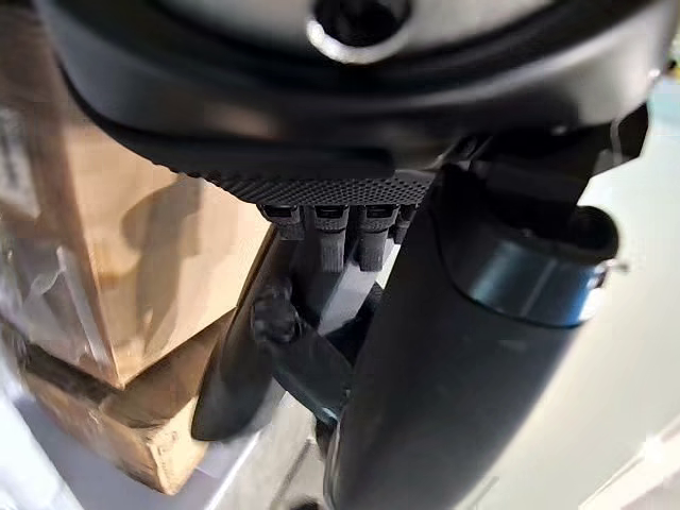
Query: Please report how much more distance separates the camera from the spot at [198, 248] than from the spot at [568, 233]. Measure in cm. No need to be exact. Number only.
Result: 26
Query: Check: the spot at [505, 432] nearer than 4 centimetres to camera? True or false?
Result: false
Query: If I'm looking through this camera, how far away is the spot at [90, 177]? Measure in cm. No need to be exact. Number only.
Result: 20
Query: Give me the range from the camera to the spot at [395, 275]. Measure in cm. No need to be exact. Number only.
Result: 7
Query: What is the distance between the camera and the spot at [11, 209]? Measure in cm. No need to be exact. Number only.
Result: 23
